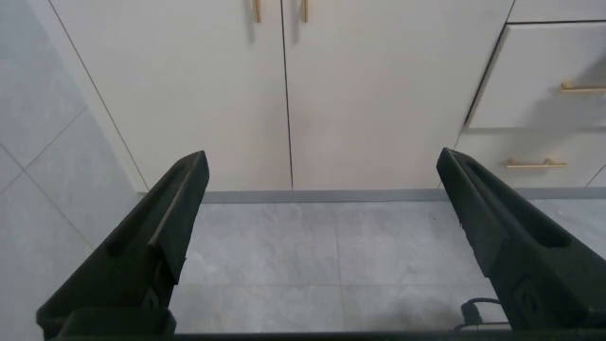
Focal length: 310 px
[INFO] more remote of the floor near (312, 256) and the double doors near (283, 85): the floor
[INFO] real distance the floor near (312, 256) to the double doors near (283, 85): 48.4 centimeters
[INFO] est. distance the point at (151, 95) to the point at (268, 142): 28.8 centimeters
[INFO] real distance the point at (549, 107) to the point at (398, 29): 43.4 centimeters
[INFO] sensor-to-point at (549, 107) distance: 71.5 centimeters
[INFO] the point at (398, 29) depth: 58.9 centimeters
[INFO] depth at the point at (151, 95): 68.2 centimeters
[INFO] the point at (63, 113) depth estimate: 62.9 centimeters
